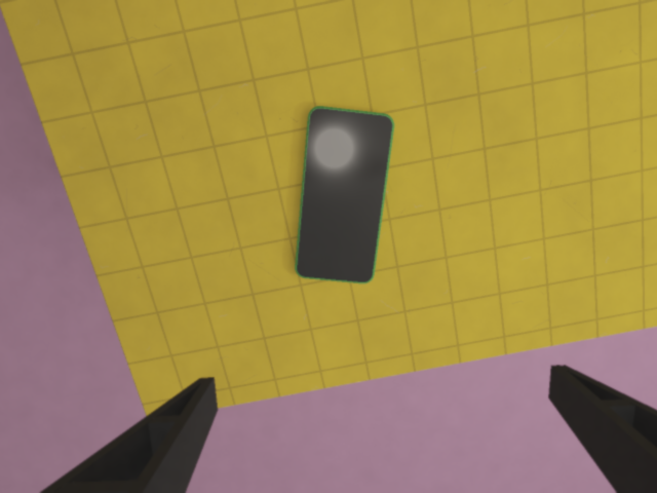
Input: Find the depth of the phone seen at (343, 193).
A: 38.5 centimeters B: 193.4 centimeters C: 112.9 centimeters D: 65.9 centimeters
Output: A
Input: Find the depth of point (358, 328).
A: 27.8 centimeters B: 11.8 centimeters C: 18.1 centimeters D: 42.6 centimeters
Output: D
Input: Find the depth of point (534, 241).
A: 63.8 centimeters B: 40.3 centimeters
Output: B
